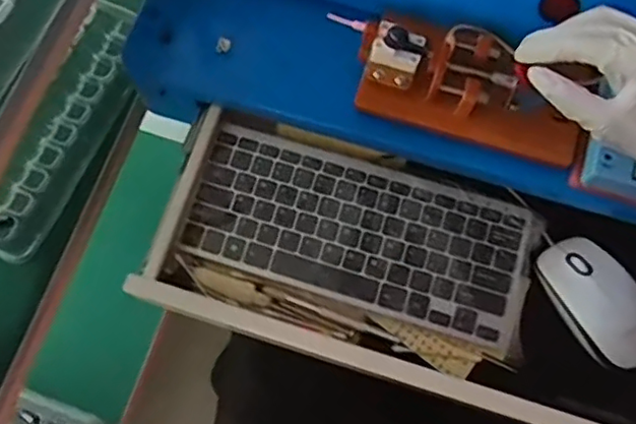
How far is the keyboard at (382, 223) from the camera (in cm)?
51.2
